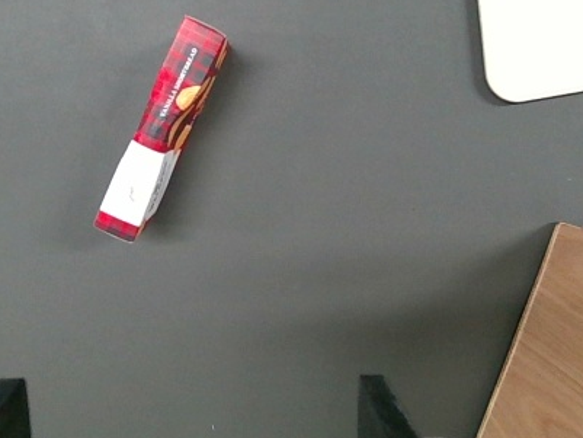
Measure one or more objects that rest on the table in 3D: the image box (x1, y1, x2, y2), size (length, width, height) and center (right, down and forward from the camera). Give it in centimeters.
red and white box: [95, 16, 228, 242]; [20.7, 4.9, 11.1]; [-12.2, -8.6, 54.6] cm

